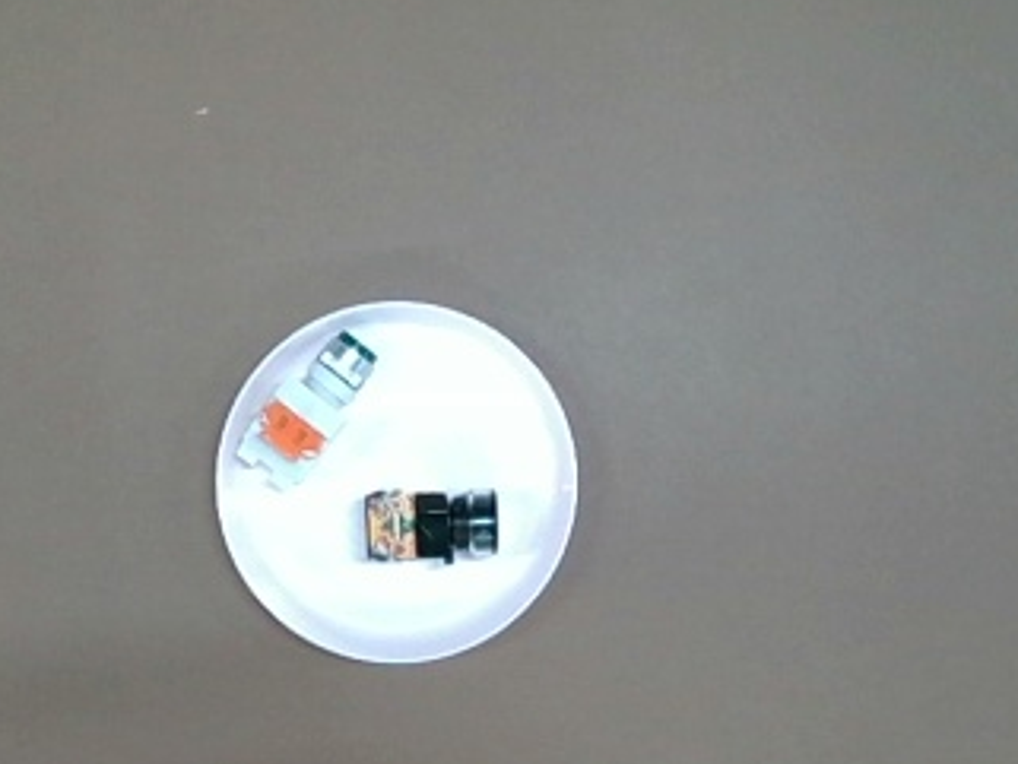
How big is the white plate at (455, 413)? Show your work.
Actual size ≈ 18.3 cm
Opposite edges: (396, 302), (396, 660)
Size in the image = 660 − 302 = 358 px
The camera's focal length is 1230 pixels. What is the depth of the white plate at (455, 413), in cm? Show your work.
Depth = focal length × actual size ÷ size in the image = 1230 × 18.3 ÷ 358 = 62.9 cm
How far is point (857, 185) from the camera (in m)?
0.628
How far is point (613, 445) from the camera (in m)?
0.640
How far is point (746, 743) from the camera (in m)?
0.651
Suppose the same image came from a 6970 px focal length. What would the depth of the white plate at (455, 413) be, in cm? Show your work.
Depth = focal length × actual size ÷ size in the image = 6970 × 18.3 ÷ 358 = 356.3 cm
